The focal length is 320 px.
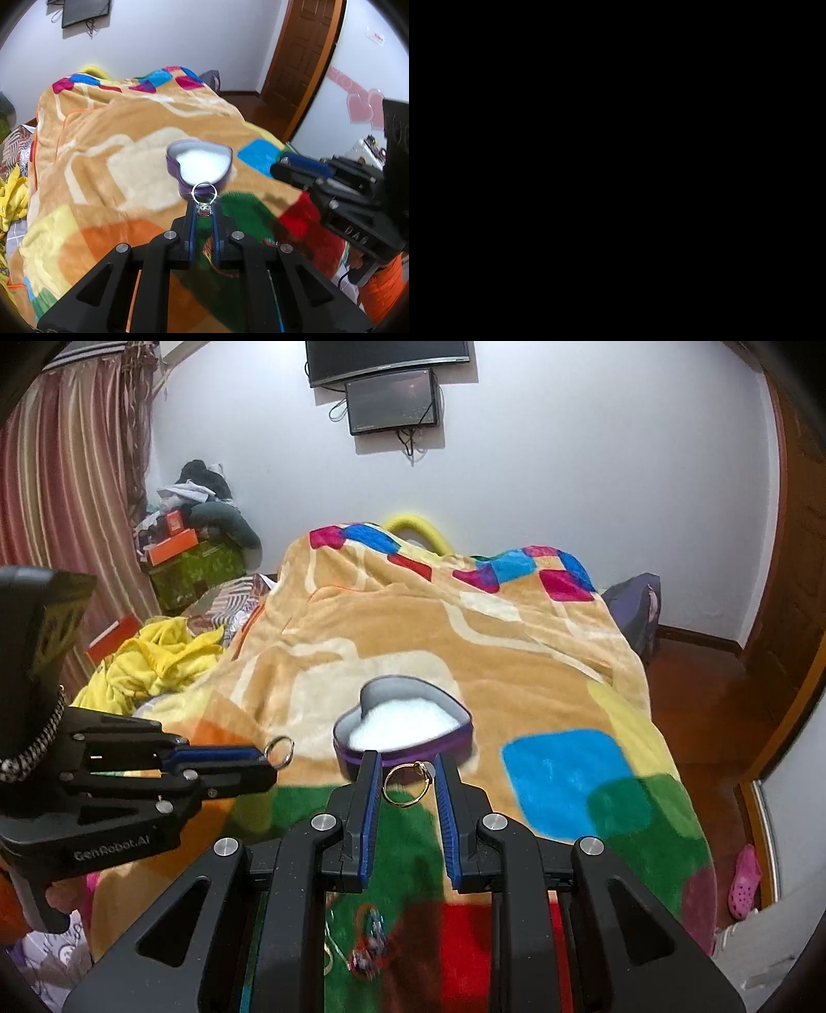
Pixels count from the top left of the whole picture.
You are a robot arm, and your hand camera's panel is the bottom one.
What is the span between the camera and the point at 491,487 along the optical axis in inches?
46.57

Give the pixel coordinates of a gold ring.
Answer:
[405,784]

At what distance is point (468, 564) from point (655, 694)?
991mm

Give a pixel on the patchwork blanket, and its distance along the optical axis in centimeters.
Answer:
[516, 650], 33.9 centimeters

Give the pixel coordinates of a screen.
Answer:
[392, 399]

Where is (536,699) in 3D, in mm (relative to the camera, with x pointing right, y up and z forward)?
(121, -14, 271)

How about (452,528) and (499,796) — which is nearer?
(499,796)

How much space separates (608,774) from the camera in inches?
7.84

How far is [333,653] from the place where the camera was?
36.6cm

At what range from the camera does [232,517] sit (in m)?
1.416

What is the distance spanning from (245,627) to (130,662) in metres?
0.297

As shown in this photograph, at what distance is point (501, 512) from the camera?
4.077 feet

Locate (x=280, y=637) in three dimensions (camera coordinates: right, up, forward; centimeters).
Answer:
(-16.4, 6.1, 40.7)

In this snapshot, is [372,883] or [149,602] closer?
[372,883]

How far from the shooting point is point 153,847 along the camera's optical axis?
7.4cm

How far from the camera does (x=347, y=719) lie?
237 mm

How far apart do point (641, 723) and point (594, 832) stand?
147 mm

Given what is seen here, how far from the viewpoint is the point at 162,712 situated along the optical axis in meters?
0.301

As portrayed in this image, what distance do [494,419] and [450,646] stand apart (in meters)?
1.289
